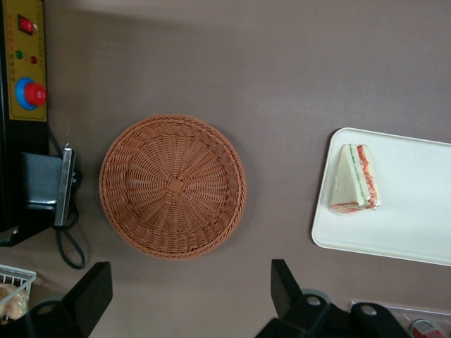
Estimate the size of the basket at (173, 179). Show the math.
True size ≈ 29.2 cm
Opposite edges: (99, 187), (246, 187)
Apparent size = 246 - 99 = 147 px
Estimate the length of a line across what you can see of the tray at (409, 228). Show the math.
True size ≈ 26.7 cm
Opposite edges: (380, 255), (397, 135)
Apparent size = √((397 - 380)² + (255 - 135)²) = 121 px
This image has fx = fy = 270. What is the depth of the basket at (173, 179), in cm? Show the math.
Distance = focal length · true size / apparent size = 270 · 29.2 / 147 = 53.6 cm
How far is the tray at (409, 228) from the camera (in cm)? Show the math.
Distance = focal length · true size / apparent size = 270 · 26.7 / 121 = 59.6 cm
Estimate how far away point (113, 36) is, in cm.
55.8
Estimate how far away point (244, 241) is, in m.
0.617
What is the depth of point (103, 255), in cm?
62.7
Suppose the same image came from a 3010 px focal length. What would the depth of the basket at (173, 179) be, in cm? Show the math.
Distance = focal length · true size / apparent size = 3010 · 29.2 / 147 = 597.9 cm
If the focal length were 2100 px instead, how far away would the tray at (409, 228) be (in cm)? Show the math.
Distance = focal length · true size / apparent size = 2100 · 26.7 / 121 = 463.4 cm
